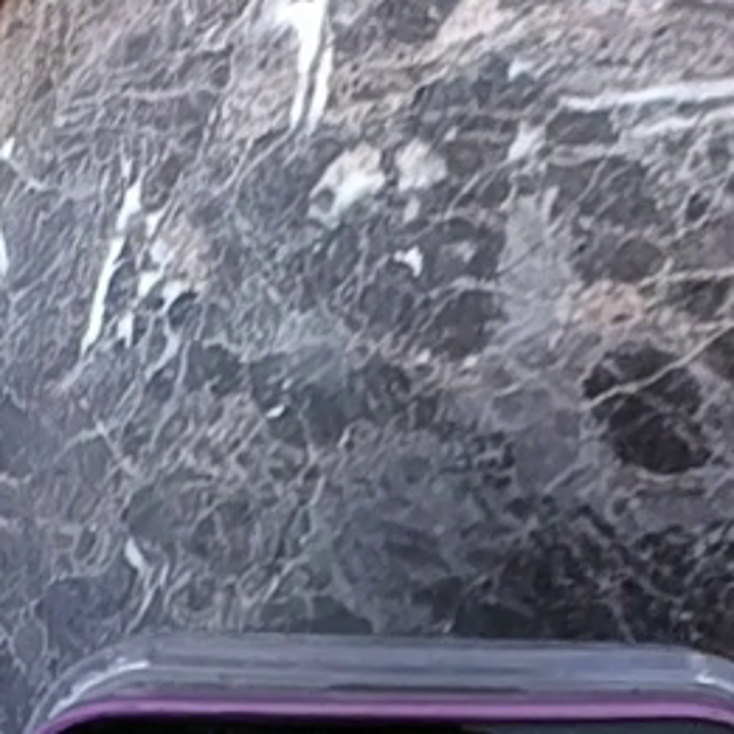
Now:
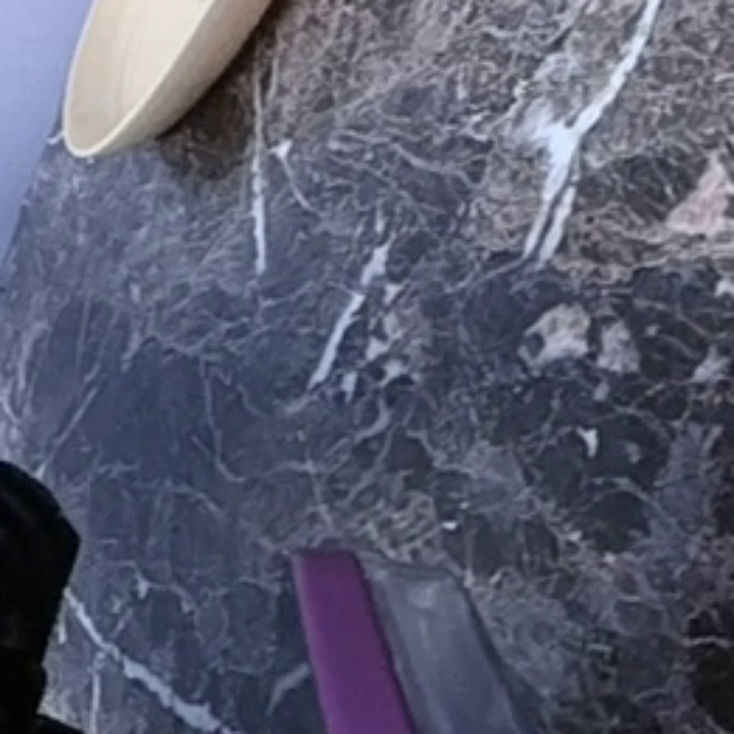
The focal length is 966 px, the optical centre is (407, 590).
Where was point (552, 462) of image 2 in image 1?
[376, 298]
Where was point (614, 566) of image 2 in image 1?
[477, 367]
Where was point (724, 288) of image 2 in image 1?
[517, 69]
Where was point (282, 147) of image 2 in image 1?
[5, 148]
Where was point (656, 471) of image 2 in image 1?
[496, 257]
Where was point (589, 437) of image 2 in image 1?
[410, 257]
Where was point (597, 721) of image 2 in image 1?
[511, 533]
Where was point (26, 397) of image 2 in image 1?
out of view
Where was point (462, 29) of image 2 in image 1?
out of view
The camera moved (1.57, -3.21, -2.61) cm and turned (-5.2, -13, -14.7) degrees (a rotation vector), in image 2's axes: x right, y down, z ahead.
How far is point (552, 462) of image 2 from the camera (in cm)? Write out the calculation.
In image 1: (376, 298)
Lens distortion: too large to triangulate
Estimated depth ≈ 16.5 cm
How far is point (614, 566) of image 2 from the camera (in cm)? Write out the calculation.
In image 1: (477, 367)
Lens distortion: small
With the camera's turn undone = (477, 367) rotated by (5.2, 13, 14.7) degrees = (779, 316)
Parallax in y = 316 − 566 = -250 px
Pixels from centre = 316 − 590 = -274 px
Depth = (focal length × move down − pixels from centre × move ahead) ÷ parallax = (966 × (-3.21) − (-274) × (-2.61)) ÷ (-250) = (-3100.86 − 715.14) ÷ (-250) = -3816 ÷ (-250) = 15.3 cm
